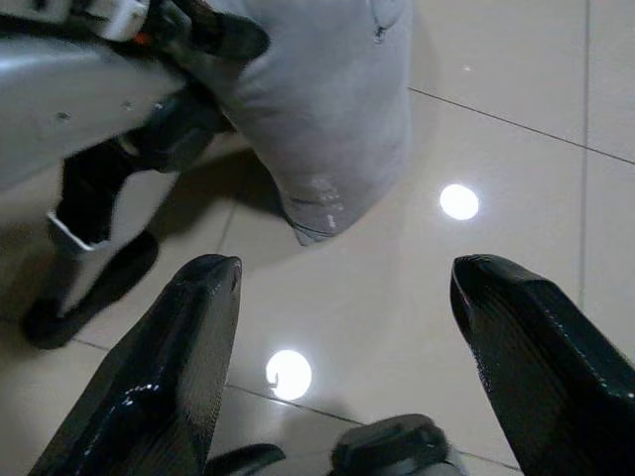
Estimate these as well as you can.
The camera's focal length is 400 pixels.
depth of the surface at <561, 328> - 0.06 meters
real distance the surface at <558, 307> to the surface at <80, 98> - 0.27 meters
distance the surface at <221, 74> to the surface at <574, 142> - 0.70 meters
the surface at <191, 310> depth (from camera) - 0.07 meters
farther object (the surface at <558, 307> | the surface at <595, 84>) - the surface at <595, 84>
